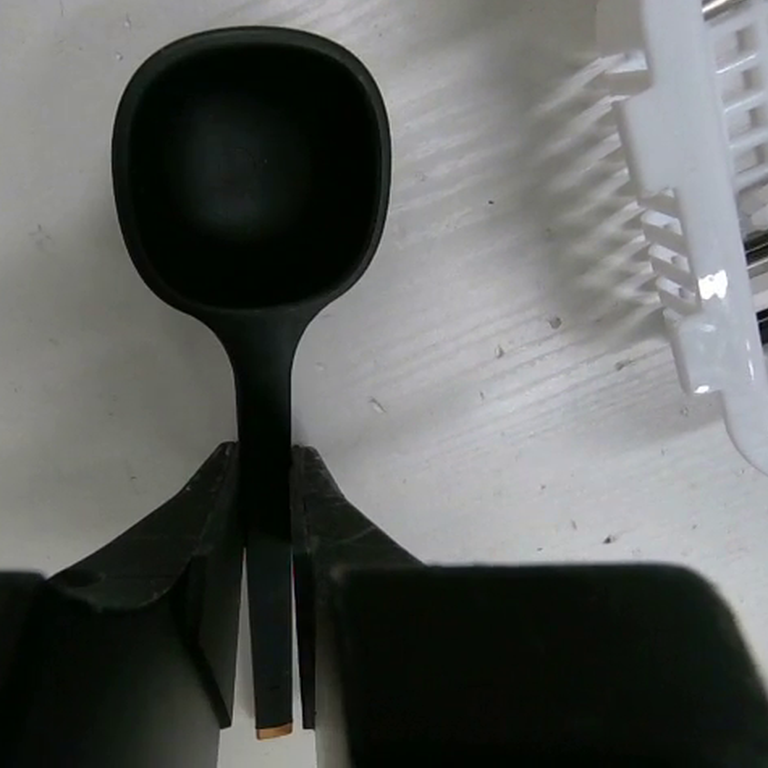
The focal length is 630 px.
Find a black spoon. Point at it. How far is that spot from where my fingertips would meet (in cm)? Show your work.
Where the fingertips would meet: at (265, 458), depth ~ 14.9 cm
Black spoon: at (251, 136), depth ~ 11.2 cm
Ahead = object depth - fingertip depth = 11.2 - 14.9 = -3.7 cm
Right of the fingertips ~ -0.1 cm
Down from the fingertips ~ -6.1 cm
Total distance = sqrt(ahead**2 + right**2 + down**2) = sqrt((-3.7)**2 + (-0.1)**2 + (-6.1)**2) = 7.1 cm
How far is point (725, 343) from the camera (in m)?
0.101
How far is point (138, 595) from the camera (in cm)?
6.3
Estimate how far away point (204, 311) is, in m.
0.116
